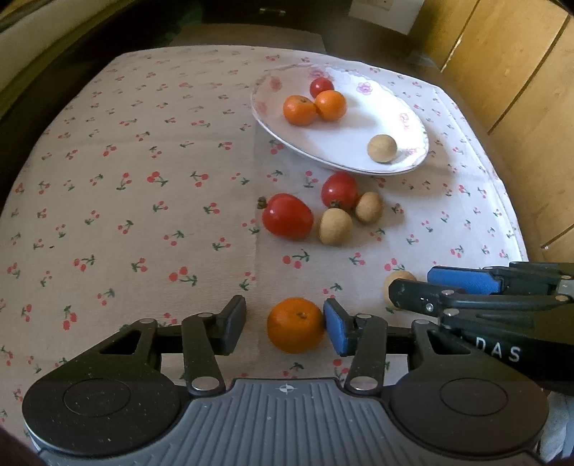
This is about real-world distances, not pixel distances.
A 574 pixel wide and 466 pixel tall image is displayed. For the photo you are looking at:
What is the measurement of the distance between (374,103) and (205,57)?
243mm

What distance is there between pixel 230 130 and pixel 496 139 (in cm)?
85.2

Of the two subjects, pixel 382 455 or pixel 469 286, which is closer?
pixel 382 455

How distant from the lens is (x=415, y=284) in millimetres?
147

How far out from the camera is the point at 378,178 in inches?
9.29

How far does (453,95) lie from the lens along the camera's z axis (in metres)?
0.794

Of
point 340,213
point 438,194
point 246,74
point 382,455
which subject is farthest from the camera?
point 246,74

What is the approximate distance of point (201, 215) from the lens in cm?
19.2

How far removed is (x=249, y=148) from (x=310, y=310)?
15.6cm

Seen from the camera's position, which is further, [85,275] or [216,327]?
[85,275]

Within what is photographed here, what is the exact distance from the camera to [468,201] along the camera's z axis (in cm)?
25.3

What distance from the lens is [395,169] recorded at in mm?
210

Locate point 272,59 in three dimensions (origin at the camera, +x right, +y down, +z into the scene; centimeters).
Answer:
(-2.0, -25.8, 31.6)

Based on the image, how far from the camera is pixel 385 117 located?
0.271 m

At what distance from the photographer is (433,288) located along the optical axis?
0.134 meters

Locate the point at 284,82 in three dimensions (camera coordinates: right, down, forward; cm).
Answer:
(-0.2, -17.6, 25.9)

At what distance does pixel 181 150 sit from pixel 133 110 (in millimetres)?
96

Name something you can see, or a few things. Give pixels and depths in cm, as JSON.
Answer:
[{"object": "orange", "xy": [295, 324], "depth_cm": 13.5}, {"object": "white flowered plate", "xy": [412, 118], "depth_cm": 25.2}, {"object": "cherry-print tablecloth", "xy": [125, 200], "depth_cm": 18.4}]
